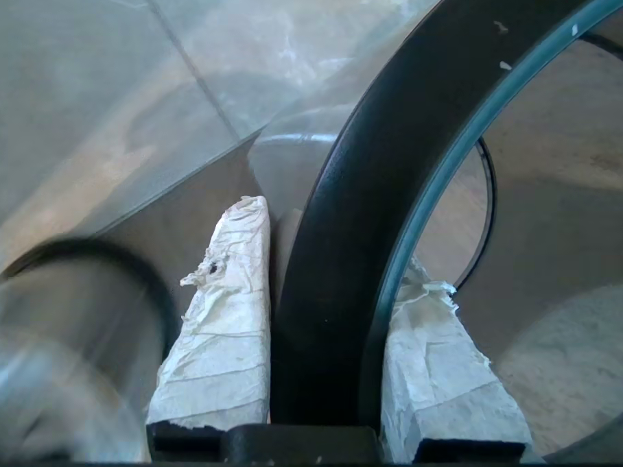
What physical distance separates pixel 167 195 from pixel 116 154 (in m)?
0.083

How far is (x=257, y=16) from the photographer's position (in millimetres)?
623

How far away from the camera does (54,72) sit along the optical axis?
53.6 centimetres

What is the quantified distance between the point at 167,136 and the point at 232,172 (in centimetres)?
9.8

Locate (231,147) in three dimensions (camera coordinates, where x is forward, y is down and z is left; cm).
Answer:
(59.7, -11.8, 11.0)

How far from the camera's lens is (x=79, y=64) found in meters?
0.545

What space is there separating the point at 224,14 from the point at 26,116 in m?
0.295

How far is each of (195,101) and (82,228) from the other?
0.733 feet

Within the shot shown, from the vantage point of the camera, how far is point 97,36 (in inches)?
21.75

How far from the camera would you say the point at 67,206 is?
537 millimetres

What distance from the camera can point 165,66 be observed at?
577 millimetres

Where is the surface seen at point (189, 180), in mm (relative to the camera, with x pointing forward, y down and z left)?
(572, -71, 163)

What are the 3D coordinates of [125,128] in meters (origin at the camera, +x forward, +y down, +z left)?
(0.560, -0.137, 0.244)

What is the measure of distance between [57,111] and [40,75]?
50 mm

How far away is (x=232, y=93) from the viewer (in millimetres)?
606

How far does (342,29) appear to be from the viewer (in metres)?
0.666

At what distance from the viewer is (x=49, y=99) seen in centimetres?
53.3
